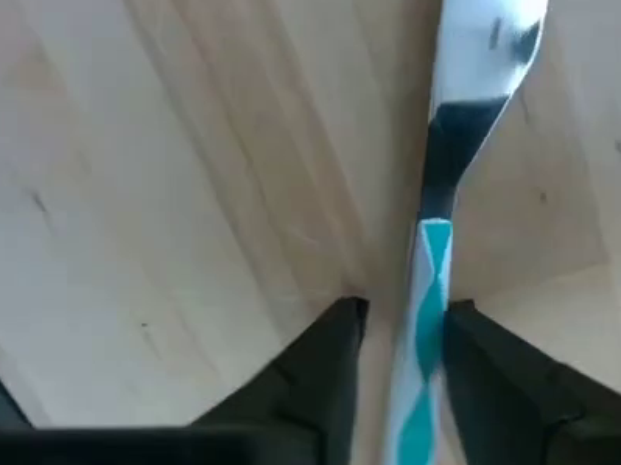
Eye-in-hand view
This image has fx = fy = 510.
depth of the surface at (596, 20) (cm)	7.2
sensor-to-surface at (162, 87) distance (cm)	8.3
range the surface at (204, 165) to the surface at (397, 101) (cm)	3.4
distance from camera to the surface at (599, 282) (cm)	8.6
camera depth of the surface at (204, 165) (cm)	8.8
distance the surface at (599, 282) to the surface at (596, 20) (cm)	4.4
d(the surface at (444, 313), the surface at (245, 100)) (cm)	5.0
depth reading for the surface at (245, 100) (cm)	8.3
